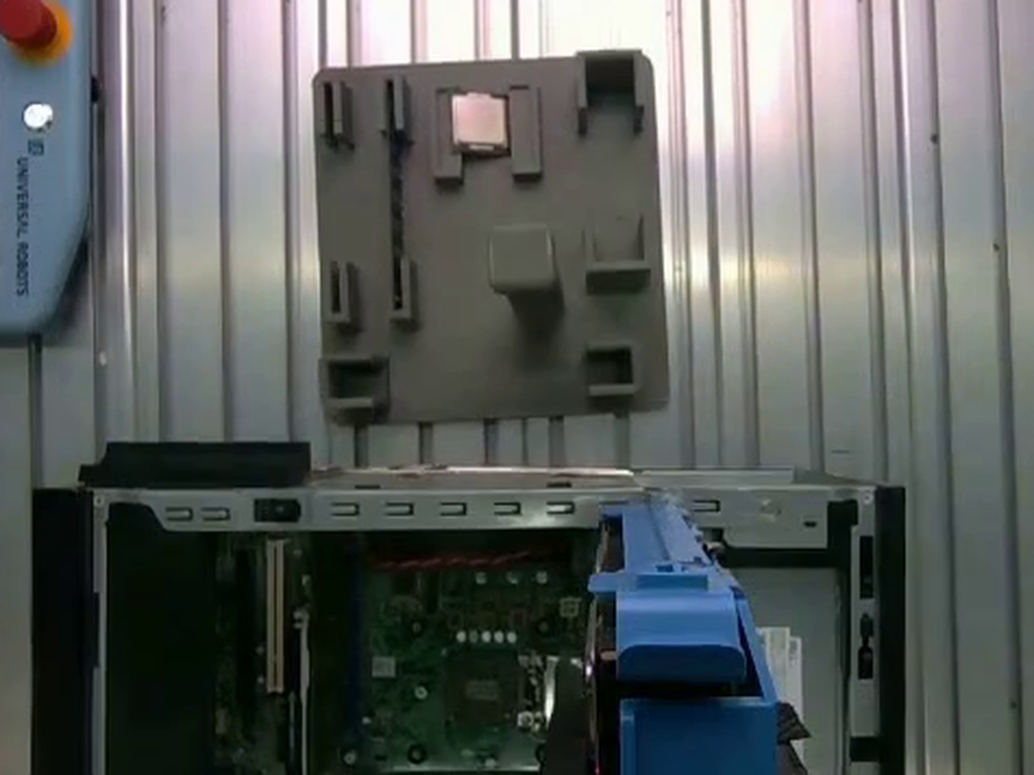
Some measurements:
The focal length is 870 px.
[request] Which direction, right or left from the camera's perspective, does the small silver chip seen at column 477, row 112 travel if someone pushes it directly away from the red button seen at column 22, row 18?
[reply] right
[request] Facing the camera, which way do I nudge the blue bracket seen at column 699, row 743 so it gets nearer the red button seen at column 22, row 18, my left or right?
[reply] right
[request] If the small silver chip seen at column 477, row 112 and the blue bracket were packed in a box in reverse order from how the photo shows them, which side would the blue bracket be on, right or left?
[reply] left
